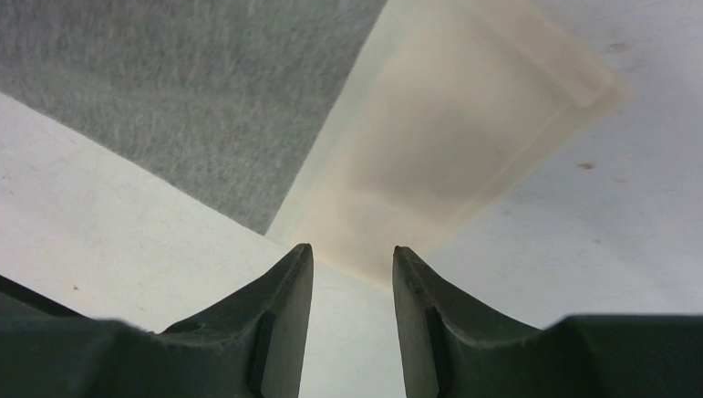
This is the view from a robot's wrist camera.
Kindly provide the distance between point (128, 265) and point (486, 229). I need it in centimeters. Roughly is fine. Digits only.

22

how far point (217, 173) from point (667, 118)
I need it in centimeters. Roughly is fine. Digits only.

19

Compute the norm of the vector from point (616, 257) to point (239, 28). I need it in centimeters. Roughly is fine. Digits only.

19

Need depth of point (667, 118) from the camera. I need it in centimeters. Roughly is fine. Digits only.

14

Say the depth of point (217, 173). I need it in centimeters. Roughly is fine. Digits only.

19

Tell me how far into the scene point (271, 40) sits, measured from the camera. I need it in centimeters. Roughly is fine. Digits only.

15

Tell me the distance from the camera to point (616, 257). I need it in centimeters. Roughly is fine. Digits only.

18

